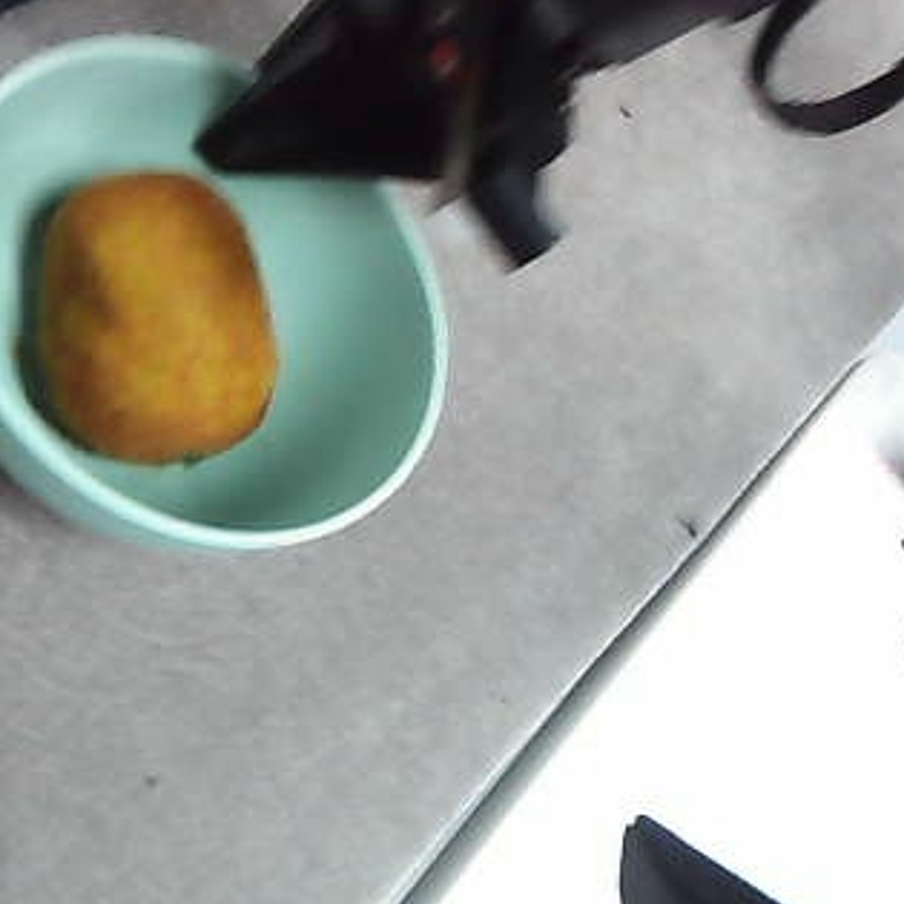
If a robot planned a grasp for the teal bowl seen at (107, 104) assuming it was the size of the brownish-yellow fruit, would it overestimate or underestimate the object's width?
underestimate
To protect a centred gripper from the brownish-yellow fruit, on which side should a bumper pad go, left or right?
left
